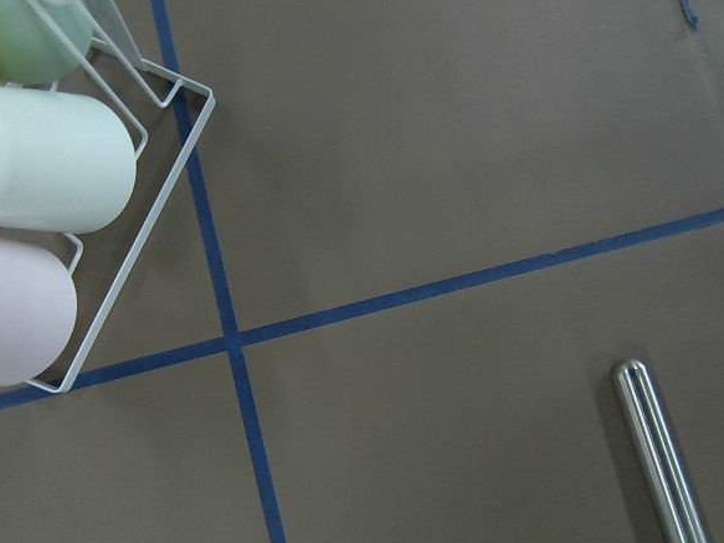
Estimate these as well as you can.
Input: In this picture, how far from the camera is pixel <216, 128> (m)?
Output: About 0.415 meters.
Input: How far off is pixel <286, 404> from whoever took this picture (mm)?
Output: About 383 millimeters.
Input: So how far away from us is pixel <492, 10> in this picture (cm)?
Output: Depth: 45.1 centimeters.
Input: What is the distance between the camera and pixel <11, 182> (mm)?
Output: The depth is 246 millimeters.
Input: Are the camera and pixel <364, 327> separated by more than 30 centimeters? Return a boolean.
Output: true
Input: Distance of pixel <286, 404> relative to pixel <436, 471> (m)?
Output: Estimated: 0.109 meters.
